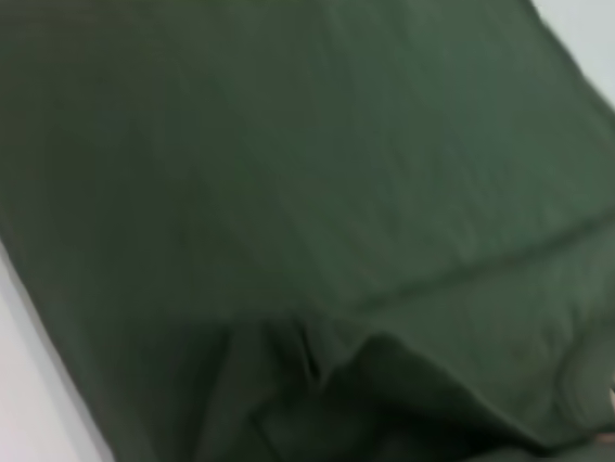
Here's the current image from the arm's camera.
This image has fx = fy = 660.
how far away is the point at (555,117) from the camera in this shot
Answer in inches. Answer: 21.2
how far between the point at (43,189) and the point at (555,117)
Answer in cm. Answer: 40.9
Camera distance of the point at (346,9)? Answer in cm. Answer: 47.2
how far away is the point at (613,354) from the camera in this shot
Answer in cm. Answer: 42.0
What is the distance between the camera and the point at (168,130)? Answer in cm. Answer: 33.5
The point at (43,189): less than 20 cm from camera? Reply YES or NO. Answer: NO.
